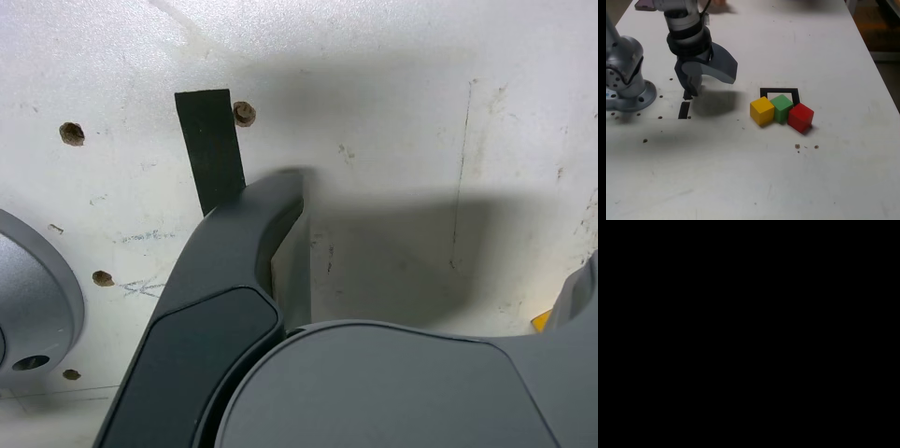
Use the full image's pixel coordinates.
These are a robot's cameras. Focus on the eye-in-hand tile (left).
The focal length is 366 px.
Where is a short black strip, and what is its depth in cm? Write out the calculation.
Position in the image: (210, 146)
Endpoints: (188, 155), (238, 145)
Span in pixels = √((238 − 188)² + (155 − 145)²) = 51 px
Real span ≈ 2.0 cm
Depth = focal length × real span ÷ span in pixels = 366 × 2.0 ÷ 51 = 14.4 cm
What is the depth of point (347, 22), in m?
0.125
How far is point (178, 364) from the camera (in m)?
0.063
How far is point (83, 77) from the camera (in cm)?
12.6
